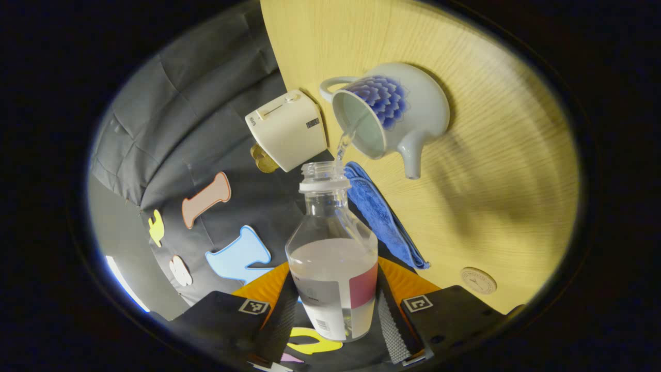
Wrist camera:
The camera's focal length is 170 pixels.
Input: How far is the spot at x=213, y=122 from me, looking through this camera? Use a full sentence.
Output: The distance between the lens and the spot at x=213, y=122 is 40.0 centimetres.
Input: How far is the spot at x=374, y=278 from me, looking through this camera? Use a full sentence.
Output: The distance between the lens and the spot at x=374, y=278 is 9.0 centimetres.
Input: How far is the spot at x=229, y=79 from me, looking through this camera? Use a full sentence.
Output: The distance between the lens and the spot at x=229, y=79 is 38.1 centimetres.
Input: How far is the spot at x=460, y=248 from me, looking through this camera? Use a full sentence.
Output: The distance between the lens and the spot at x=460, y=248 is 20.0 centimetres.
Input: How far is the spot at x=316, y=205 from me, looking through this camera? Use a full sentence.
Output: The distance between the lens and the spot at x=316, y=205 is 9.7 centimetres.
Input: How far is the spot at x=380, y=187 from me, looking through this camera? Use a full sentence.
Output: The distance between the lens and the spot at x=380, y=187 is 36.3 centimetres.
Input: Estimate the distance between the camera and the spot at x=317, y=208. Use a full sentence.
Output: From the viewpoint of this photo, the spot at x=317, y=208 is 9.7 centimetres away.
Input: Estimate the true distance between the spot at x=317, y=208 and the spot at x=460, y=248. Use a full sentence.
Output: From the spot at x=317, y=208 to the spot at x=460, y=248 it is 27.2 centimetres.
